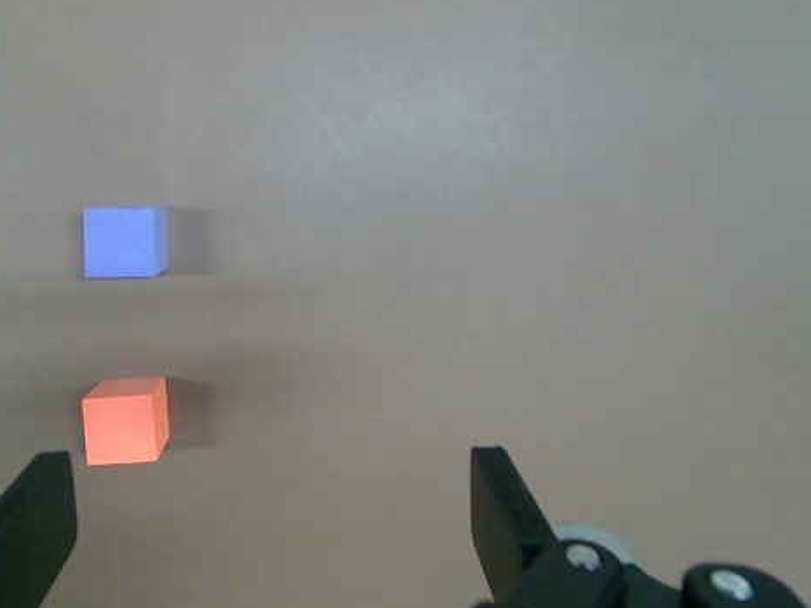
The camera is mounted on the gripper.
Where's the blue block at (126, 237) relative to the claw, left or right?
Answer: left
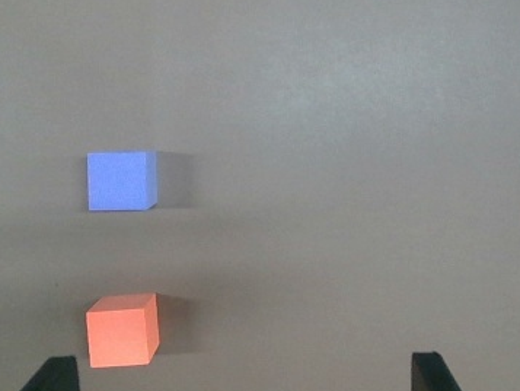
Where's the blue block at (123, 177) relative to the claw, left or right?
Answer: left
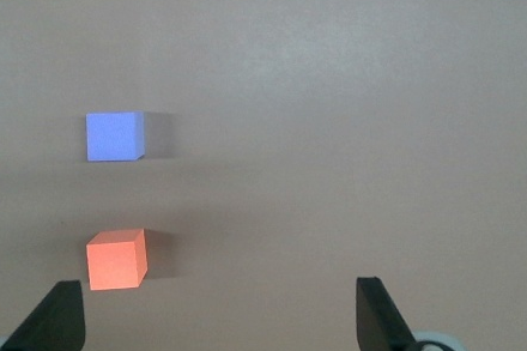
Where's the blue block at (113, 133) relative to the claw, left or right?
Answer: left
